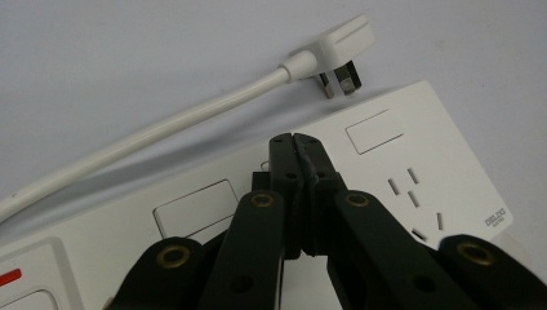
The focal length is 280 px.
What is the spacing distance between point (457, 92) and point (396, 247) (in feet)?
0.578

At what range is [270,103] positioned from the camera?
0.154 m

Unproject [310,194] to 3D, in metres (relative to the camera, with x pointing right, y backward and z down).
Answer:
(0.010, -0.080, 0.011)

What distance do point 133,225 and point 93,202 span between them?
3.6cm

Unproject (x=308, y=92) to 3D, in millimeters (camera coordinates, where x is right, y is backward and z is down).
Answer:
(20, -162, -36)

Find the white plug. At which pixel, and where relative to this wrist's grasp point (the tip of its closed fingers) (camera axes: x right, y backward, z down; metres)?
(336, 48), offset (0.019, -0.020, -0.052)

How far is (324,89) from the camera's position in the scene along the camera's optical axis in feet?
0.539

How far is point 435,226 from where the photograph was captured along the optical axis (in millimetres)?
126

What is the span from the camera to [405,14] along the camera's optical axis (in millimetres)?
199

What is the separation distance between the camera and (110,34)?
5.65 inches

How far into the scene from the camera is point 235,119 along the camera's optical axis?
0.146 m

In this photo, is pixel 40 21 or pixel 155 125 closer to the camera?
pixel 155 125

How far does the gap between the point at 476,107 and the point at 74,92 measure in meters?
0.240

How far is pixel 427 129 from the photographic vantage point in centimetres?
14.1

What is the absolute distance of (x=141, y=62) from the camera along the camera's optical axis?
143mm

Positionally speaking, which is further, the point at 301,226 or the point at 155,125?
the point at 155,125

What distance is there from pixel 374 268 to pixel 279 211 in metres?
0.025

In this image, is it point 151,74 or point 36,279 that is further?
point 151,74
